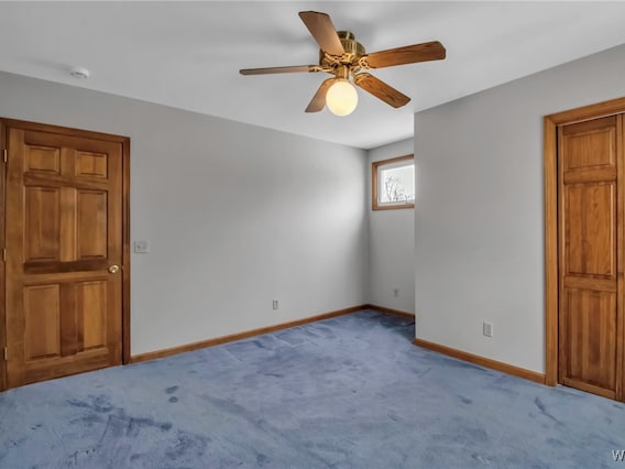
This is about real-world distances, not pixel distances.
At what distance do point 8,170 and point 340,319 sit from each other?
3.83 meters

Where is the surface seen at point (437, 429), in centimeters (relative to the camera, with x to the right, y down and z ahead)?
(79, 123, 215)

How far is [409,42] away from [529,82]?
4.08ft

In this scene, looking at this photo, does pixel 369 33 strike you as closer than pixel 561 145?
Yes

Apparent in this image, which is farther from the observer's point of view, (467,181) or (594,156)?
(467,181)

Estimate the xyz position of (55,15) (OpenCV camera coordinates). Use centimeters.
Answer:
(-151, -128, 210)

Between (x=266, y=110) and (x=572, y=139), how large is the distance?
277 cm

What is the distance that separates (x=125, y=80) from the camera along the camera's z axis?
2.96 m

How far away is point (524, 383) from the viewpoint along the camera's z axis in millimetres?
2745

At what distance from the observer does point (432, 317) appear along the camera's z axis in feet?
11.7

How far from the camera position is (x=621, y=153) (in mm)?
2401

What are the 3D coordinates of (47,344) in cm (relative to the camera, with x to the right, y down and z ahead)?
(-222, 92, 301)

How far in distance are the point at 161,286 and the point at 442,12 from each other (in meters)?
3.29

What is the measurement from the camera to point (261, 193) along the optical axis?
427cm

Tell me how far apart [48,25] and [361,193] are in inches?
158

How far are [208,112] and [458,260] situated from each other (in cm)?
301

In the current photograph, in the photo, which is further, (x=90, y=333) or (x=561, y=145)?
(x=90, y=333)

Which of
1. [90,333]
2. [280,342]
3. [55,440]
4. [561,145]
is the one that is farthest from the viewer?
[280,342]

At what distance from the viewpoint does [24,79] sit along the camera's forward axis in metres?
2.91

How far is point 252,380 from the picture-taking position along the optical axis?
2.96m

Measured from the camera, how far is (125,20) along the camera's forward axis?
6.95ft

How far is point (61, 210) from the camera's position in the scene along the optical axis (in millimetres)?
3052

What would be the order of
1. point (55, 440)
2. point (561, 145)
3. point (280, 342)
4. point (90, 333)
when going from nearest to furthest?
point (55, 440), point (561, 145), point (90, 333), point (280, 342)
